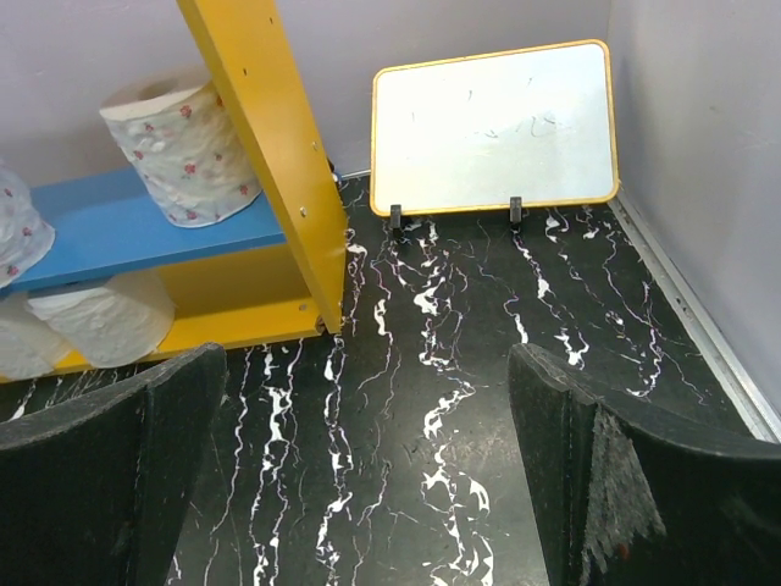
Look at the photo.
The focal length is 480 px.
quick one: does the blue board seen at (106, 220) move right or left to get to the small whiteboard seen at (472, 133)? -> right
If the robot picked up the white roll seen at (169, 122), which horizontal direction would it need to carry it to reach the small whiteboard seen at (472, 133)? -> right
Benchmarked against the white roll, is the small whiteboard seen at (472, 133) farther or closer from the viewer's standpoint? -> farther
With the white roll as the reference, is the blue board seen at (106, 220) down or up on screen? -> down
